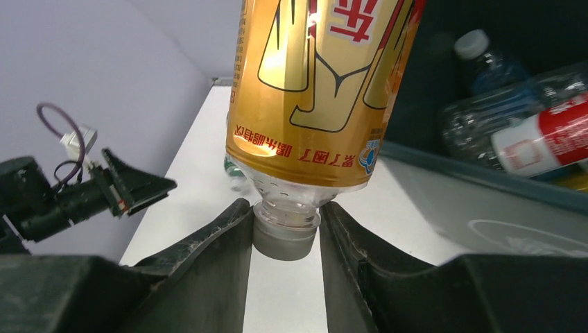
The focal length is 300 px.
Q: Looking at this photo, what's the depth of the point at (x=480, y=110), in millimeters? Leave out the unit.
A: 320
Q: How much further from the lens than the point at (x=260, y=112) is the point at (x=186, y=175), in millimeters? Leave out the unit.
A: 732
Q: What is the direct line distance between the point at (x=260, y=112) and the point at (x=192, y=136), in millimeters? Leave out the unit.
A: 851
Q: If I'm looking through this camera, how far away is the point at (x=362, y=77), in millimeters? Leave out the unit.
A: 96
